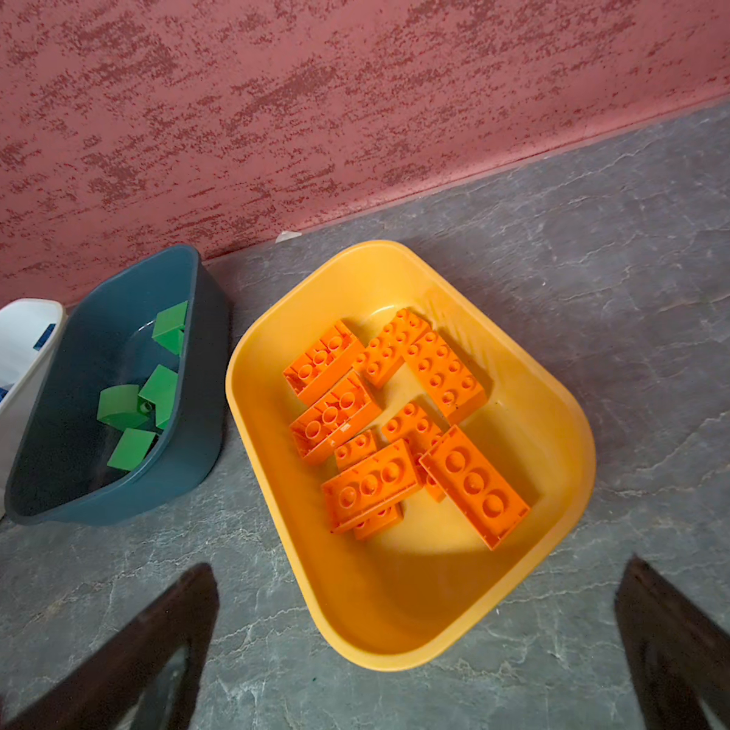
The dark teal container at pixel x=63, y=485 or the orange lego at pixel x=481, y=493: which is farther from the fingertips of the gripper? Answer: the dark teal container
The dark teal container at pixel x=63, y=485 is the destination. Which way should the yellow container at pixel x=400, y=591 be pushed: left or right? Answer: left
